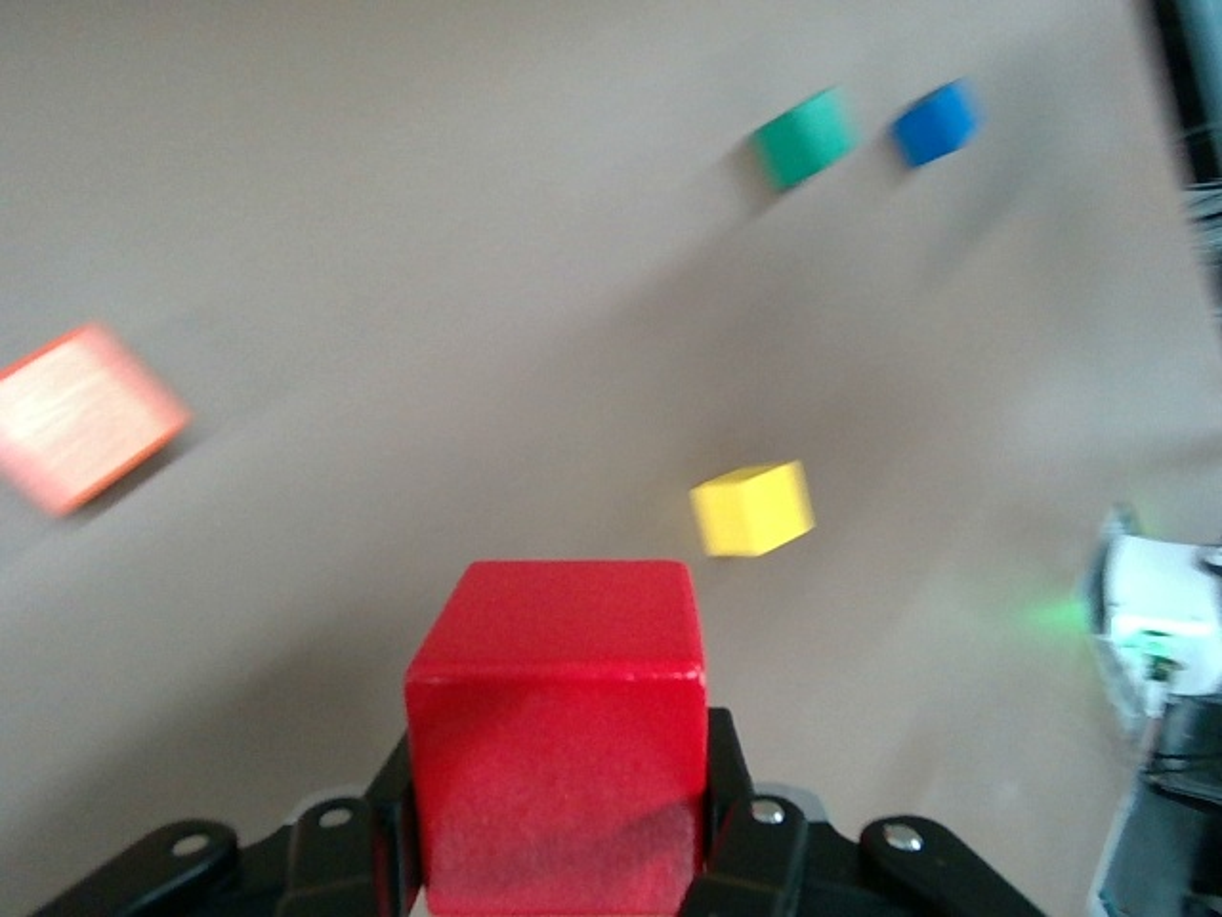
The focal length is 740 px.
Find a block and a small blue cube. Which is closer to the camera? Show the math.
Block: at (554, 686), depth ≈ 11.8 cm
Small blue cube: at (940, 123), depth ≈ 66.6 cm
Comparison: 11.8 < 66.6
Closer: block
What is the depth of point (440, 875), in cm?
12.5
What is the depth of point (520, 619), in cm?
13.6
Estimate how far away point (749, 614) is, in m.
0.53
